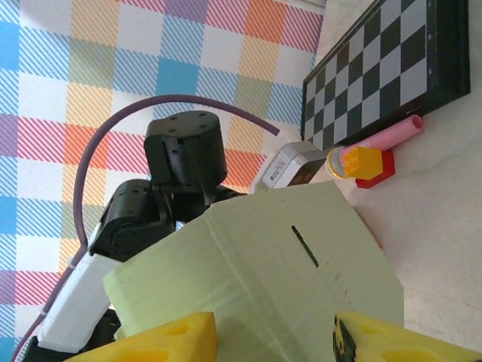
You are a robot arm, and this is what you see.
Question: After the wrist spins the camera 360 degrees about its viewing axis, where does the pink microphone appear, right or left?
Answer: Right

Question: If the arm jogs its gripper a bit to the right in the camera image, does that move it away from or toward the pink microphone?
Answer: Toward

